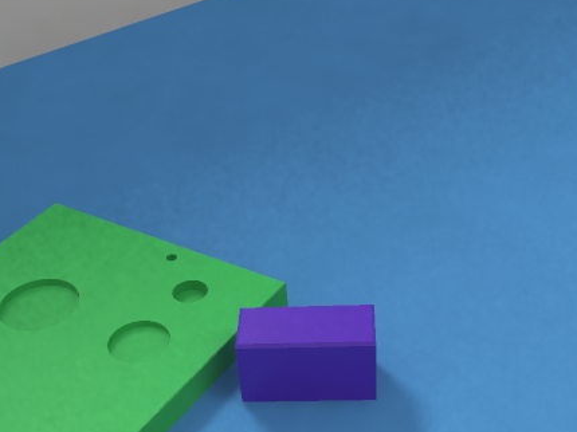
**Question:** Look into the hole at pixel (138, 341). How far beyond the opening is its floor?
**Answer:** 4 mm

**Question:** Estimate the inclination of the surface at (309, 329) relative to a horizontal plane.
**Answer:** 0°

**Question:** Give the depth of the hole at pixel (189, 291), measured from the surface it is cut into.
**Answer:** 6 mm

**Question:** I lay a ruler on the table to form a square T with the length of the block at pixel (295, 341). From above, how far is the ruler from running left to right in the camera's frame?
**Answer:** 85°

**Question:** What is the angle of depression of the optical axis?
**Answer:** 34°

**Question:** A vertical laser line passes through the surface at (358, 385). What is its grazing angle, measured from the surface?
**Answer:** 0°

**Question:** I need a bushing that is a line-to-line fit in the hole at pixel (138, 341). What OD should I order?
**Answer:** 29 mm

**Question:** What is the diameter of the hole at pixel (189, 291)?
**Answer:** 18 mm

